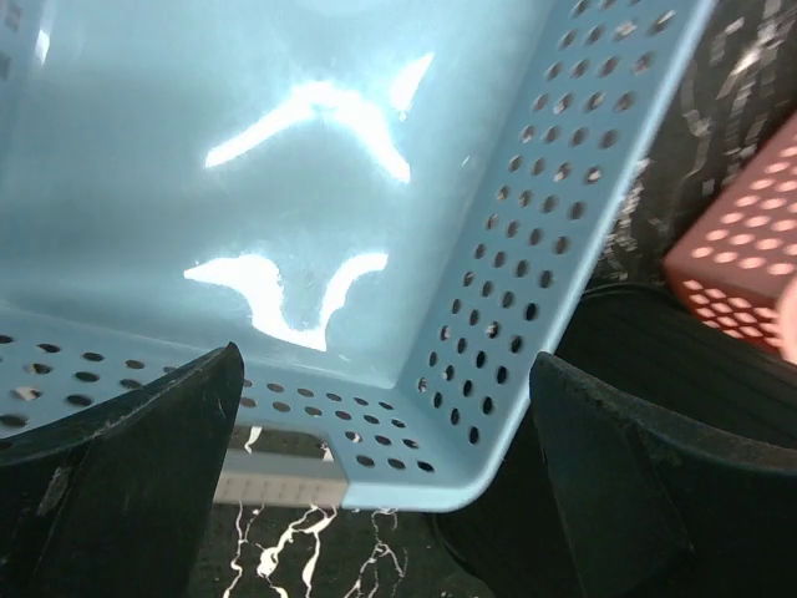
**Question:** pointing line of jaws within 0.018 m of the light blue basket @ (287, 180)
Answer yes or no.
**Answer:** No

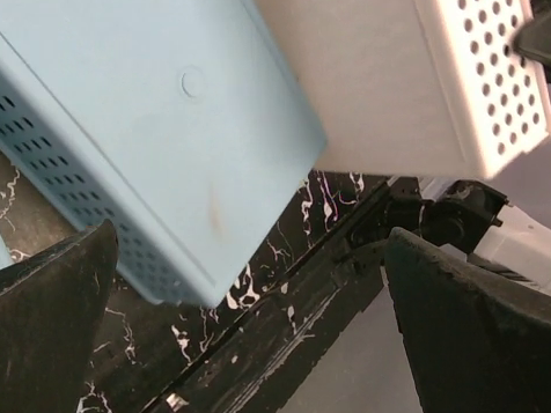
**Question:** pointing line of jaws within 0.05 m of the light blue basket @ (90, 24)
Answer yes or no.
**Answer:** No

